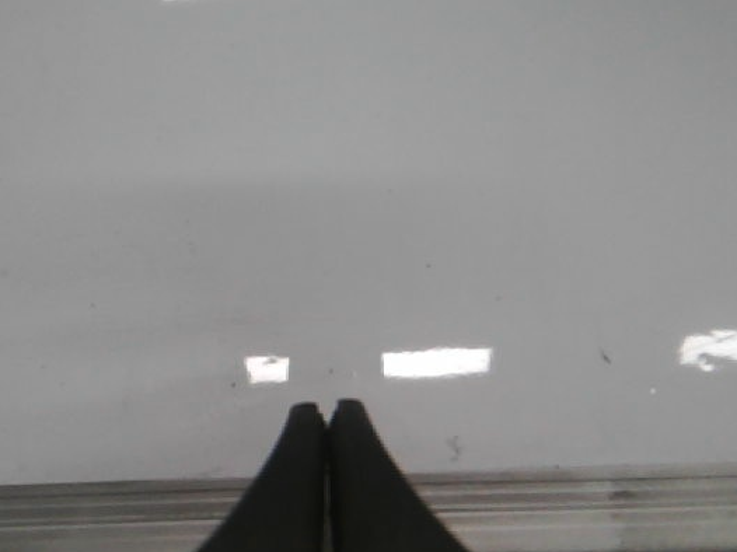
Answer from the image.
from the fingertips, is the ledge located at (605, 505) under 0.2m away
Yes.
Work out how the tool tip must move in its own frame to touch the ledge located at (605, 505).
0.059m to the right, 0.030m down, 0.022m forward.
